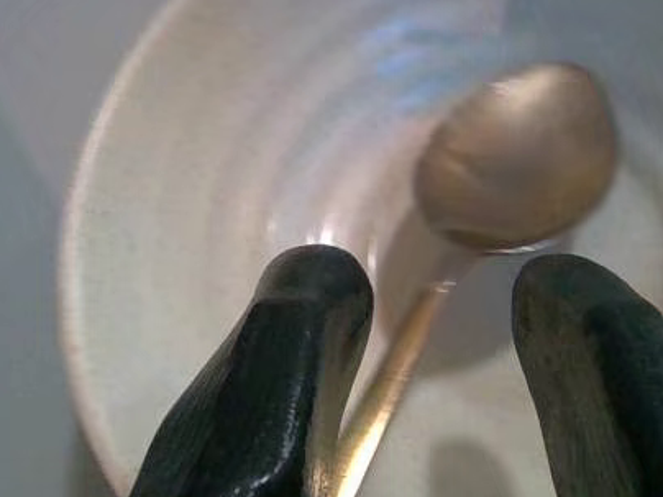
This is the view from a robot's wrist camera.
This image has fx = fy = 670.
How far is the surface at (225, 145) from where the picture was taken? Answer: 6.2 in
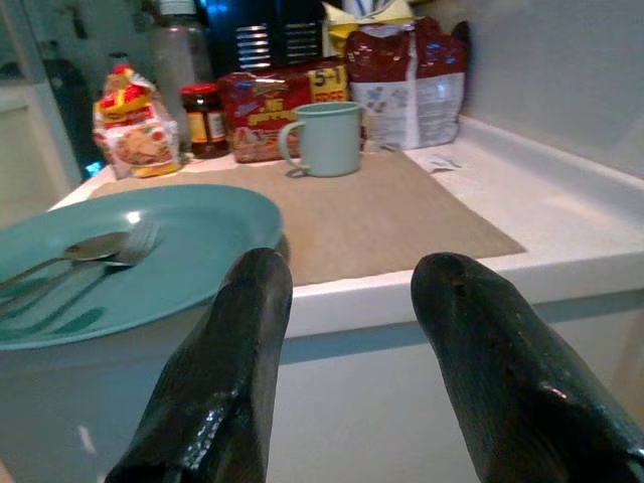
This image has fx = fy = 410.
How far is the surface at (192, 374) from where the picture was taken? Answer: 2.4 in
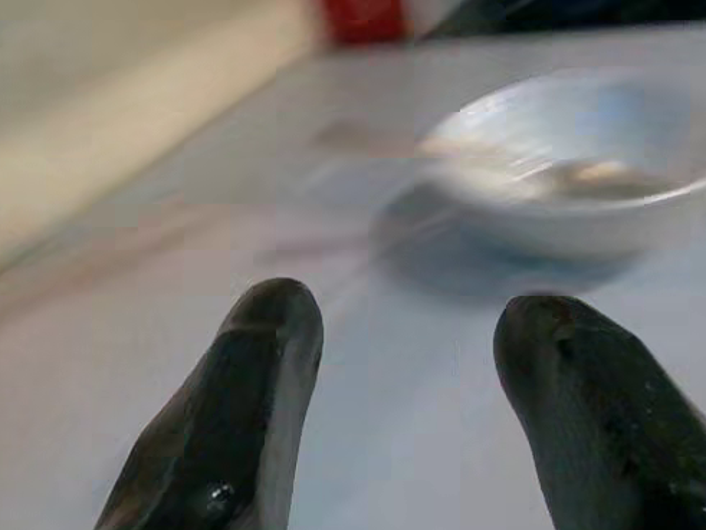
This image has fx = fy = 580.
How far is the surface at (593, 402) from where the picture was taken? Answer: 2.7 in
